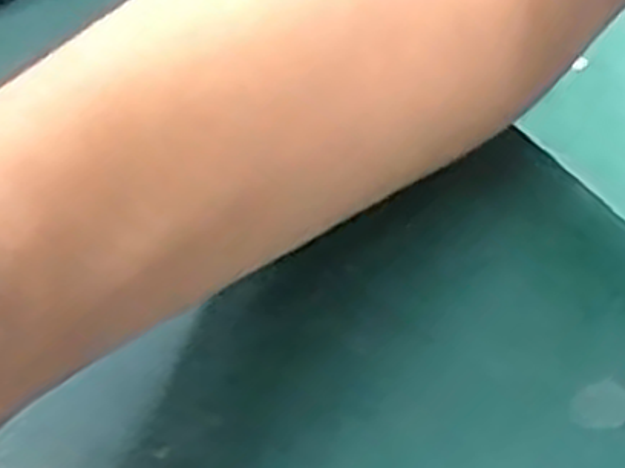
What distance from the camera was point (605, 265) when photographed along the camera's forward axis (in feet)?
0.941

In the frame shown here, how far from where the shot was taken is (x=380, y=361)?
279 millimetres

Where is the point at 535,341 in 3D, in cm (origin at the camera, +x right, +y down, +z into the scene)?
(5.3, 2.6, 27.6)

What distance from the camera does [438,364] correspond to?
0.906ft

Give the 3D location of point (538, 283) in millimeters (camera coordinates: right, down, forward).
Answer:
(56, 13, 286)

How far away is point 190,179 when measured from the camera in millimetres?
227

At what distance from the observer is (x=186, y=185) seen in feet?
0.742

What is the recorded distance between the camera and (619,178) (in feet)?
1.934

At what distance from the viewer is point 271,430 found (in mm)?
271

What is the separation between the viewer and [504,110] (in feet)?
1.013

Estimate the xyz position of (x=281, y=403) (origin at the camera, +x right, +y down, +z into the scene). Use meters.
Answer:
(-0.006, 0.038, 0.276)

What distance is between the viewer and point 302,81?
247 millimetres
